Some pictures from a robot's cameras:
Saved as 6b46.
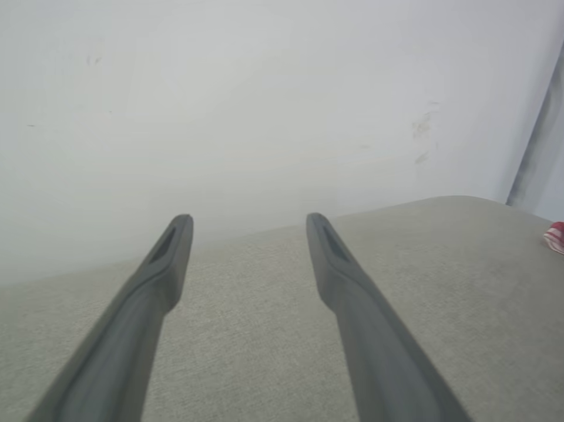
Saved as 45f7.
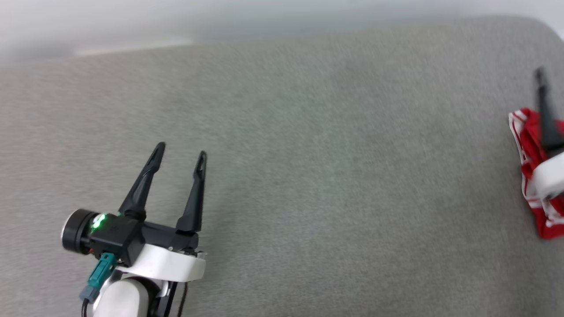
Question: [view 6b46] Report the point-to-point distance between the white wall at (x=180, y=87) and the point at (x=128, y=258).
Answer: The distance is about 33.9 centimetres.

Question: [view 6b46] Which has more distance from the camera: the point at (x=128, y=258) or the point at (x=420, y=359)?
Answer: The more distant is the point at (x=128, y=258).

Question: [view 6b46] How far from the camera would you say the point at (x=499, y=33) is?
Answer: Roughly 74.1 centimetres from the viewpoint.

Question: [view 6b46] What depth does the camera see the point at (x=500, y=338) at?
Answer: Depth: 26.7 centimetres.

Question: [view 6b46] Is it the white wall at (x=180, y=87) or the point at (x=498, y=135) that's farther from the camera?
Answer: The point at (x=498, y=135) is further.

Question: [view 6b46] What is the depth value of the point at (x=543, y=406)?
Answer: 21.4 centimetres or so.

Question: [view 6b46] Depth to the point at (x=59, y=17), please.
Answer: Depth: 37.0 centimetres.

